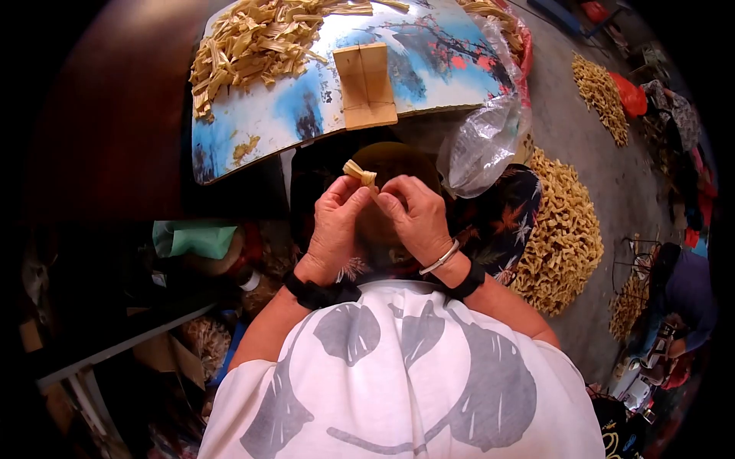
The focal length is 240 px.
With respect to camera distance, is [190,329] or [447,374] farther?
[190,329]

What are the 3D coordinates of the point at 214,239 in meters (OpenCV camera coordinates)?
(-0.444, -0.030, 0.583)

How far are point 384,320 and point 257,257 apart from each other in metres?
0.699

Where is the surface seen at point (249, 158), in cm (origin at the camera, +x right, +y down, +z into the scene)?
(-18.4, -14.3, 31.6)

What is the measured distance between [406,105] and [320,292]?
0.967ft

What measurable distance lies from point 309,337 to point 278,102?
348mm

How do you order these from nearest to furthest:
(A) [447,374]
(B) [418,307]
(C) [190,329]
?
(A) [447,374] < (B) [418,307] < (C) [190,329]

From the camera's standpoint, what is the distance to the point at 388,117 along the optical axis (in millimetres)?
291

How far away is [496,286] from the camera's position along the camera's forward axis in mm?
288

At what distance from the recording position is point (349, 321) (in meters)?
0.260

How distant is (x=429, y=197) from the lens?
288 millimetres

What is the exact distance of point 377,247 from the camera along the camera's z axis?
0.528 m

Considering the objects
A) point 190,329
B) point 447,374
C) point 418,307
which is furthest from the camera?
point 190,329

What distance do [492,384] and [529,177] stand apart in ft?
1.359

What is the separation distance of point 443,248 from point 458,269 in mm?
34

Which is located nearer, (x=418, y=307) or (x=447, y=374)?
(x=447, y=374)

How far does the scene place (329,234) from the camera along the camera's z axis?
29.2 cm

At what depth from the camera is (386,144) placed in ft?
1.951

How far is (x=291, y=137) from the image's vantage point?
0.312m

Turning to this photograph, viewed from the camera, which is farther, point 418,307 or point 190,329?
point 190,329

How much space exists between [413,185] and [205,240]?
0.588m

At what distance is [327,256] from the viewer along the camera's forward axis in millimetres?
293

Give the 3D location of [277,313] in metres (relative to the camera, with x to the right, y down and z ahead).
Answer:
(-0.118, 0.084, 0.289)
